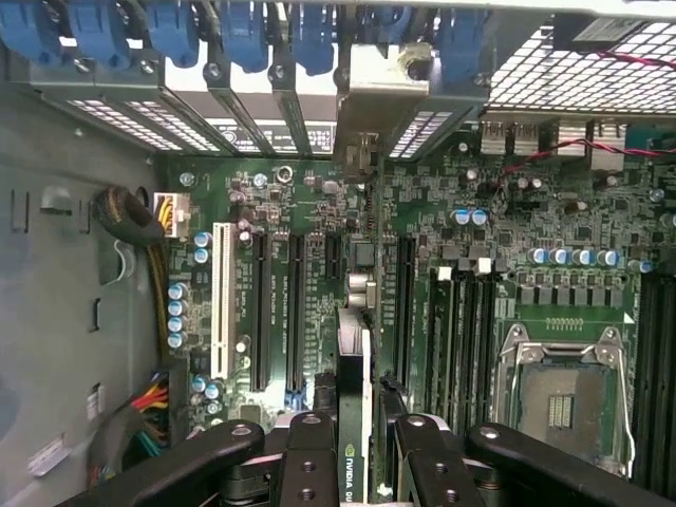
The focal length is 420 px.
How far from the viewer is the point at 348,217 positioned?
23.9 centimetres

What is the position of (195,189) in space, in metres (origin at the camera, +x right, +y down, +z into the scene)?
(-0.081, -0.039, 0.237)

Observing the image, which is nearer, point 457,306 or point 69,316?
point 69,316

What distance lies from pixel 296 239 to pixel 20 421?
0.472 ft

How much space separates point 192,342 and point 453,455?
185mm

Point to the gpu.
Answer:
[351,465]

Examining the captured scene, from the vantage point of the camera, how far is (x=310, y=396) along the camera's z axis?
241 mm

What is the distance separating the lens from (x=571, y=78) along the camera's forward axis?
0.520 ft

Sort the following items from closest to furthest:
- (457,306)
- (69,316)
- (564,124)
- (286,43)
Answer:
1. (286,43)
2. (69,316)
3. (564,124)
4. (457,306)

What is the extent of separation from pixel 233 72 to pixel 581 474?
0.14 metres

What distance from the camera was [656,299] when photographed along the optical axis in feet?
0.79

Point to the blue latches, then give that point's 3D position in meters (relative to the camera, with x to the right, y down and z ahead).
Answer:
(244, 32), at (-0.025, -0.062, 0.113)

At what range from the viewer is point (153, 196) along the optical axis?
0.769 ft

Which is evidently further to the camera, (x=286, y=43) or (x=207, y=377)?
(x=207, y=377)

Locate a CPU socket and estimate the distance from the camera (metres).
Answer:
(560, 396), 0.242 metres

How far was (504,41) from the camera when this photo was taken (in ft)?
0.41

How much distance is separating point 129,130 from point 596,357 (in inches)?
10.79

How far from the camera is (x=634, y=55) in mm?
128

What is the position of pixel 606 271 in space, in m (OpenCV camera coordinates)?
(0.157, 0.008, 0.240)

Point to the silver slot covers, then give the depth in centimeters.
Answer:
[255, 127], 17.7 centimeters

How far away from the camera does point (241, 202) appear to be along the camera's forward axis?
0.775ft

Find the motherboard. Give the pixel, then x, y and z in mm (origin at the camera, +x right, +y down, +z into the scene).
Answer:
[507,211], at (98, -27, 238)
